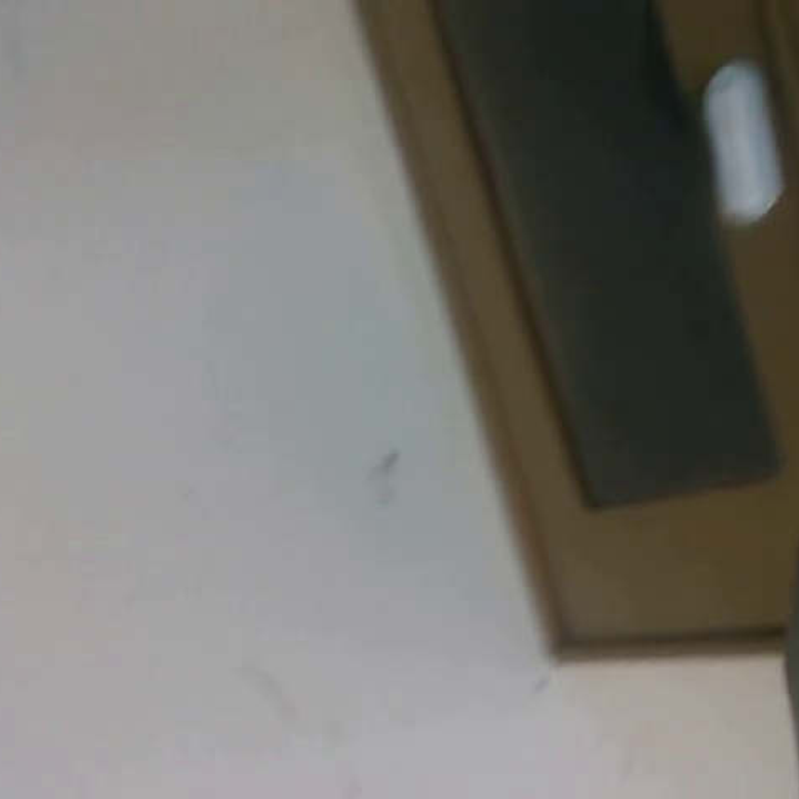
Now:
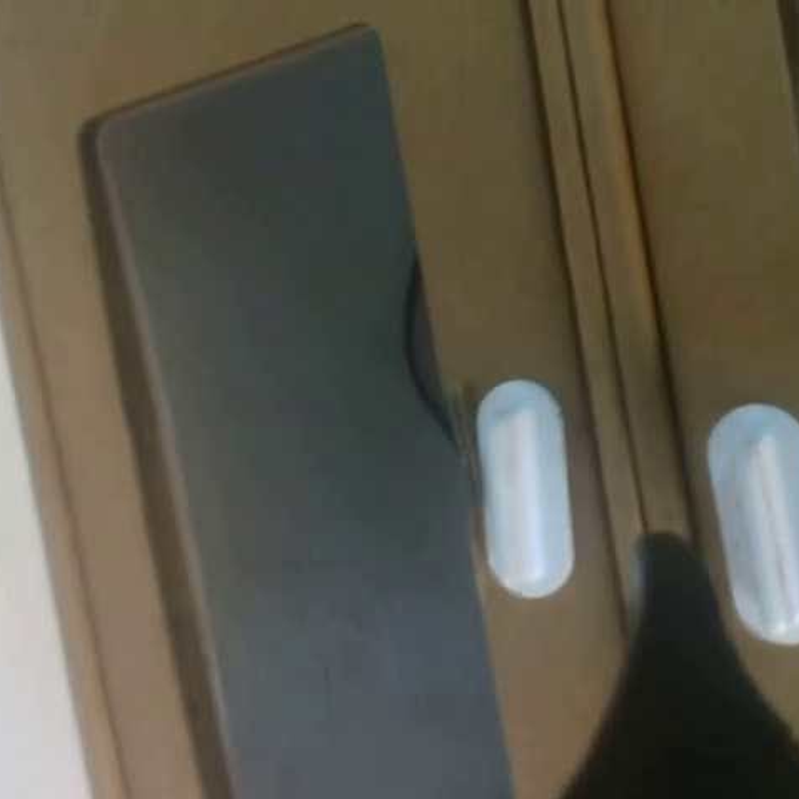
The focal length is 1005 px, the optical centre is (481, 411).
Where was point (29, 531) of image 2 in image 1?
[425, 266]
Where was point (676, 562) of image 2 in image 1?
on the gripper
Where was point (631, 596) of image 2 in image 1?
out of view
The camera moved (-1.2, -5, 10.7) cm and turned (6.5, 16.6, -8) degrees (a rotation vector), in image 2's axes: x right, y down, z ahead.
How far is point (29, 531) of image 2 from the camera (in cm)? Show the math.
In image 1: (425, 266)
Lens distortion: small
Without the rotation = (425, 266) rotated by (-6.5, -16.6, 8) degrees = (137, 349)
Disparity in y = 349 − 531 = -182 px
Pixels from centre = 349 − 411 = -62 px
Depth = (focal length × move down − pixels from centre × move ahead) ÷ disparity = (1005 × (-5) − (-62) × 10.7) ÷ (-182) = (-5025 − (-663.4)) ÷ (-182) = -4361.6 ÷ (-182) = 24.0 cm
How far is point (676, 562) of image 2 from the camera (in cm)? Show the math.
In image 1: it moves with the camera, so can't triangulate
Depth by eye ≈ 9.5 cm
